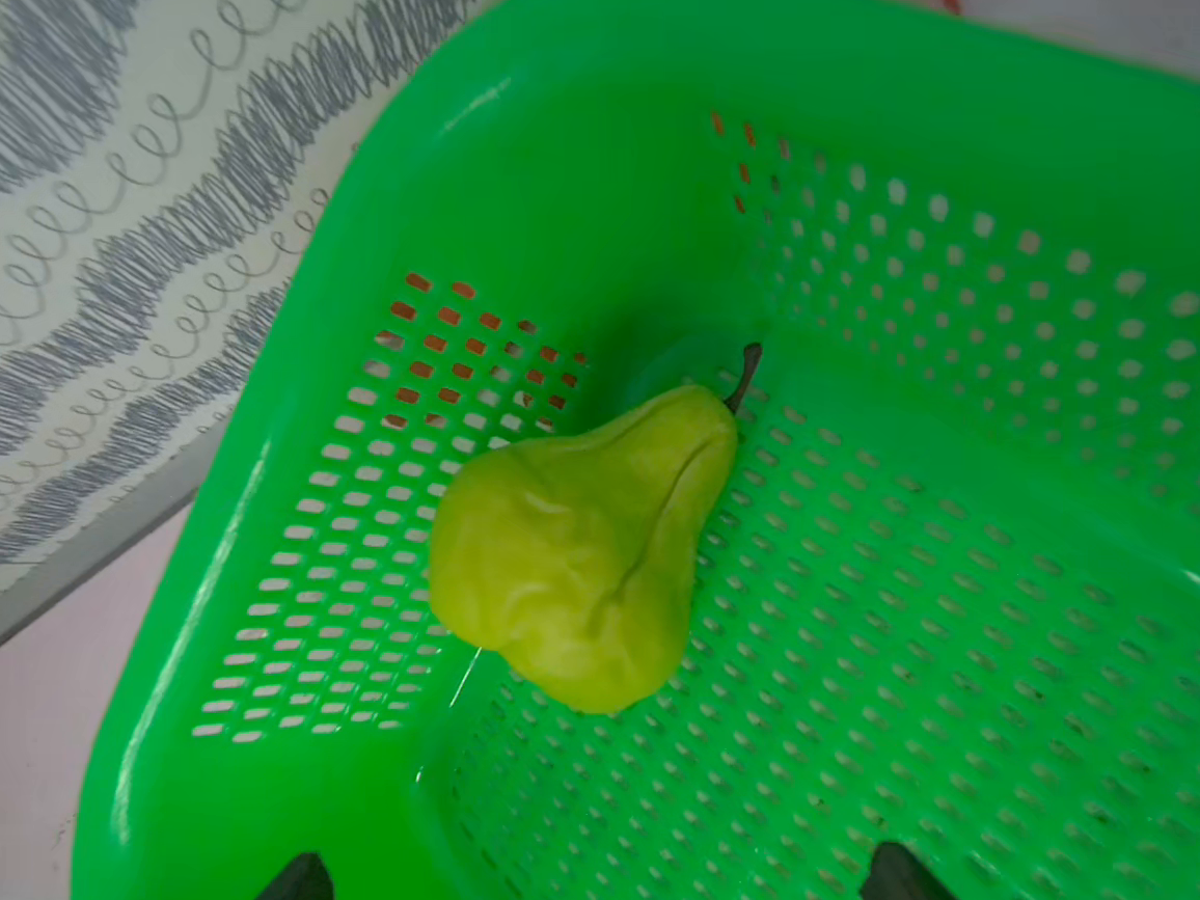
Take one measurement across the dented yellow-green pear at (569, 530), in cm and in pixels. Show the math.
Actual size ≈ 6.5 cm
Opposite edges: (443, 496), (696, 564)
Size in the image = sqrt((696 - 443)^2 + (564 - 496)^2) = 262 px
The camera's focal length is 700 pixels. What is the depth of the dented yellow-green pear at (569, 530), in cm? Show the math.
Distance from the camera = focal length * actual size / size in the image = 700 * 6.5 / 262 = 17.4 cm
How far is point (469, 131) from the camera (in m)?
0.144
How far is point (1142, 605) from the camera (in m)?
0.157
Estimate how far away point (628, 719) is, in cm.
21.2
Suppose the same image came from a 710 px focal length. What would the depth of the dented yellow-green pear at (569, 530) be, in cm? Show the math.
Distance from the camera = focal length * actual size / size in the image = 710 * 6.5 / 262 = 17.6 cm
